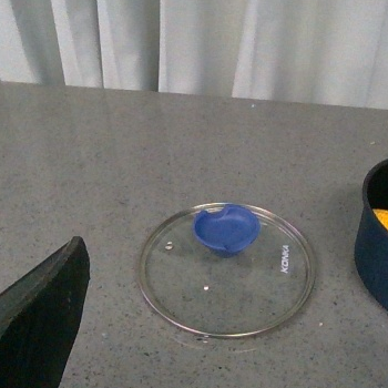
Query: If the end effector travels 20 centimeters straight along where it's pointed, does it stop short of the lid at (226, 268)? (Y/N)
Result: Y
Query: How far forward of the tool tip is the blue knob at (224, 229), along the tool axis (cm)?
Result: 23.8 centimeters
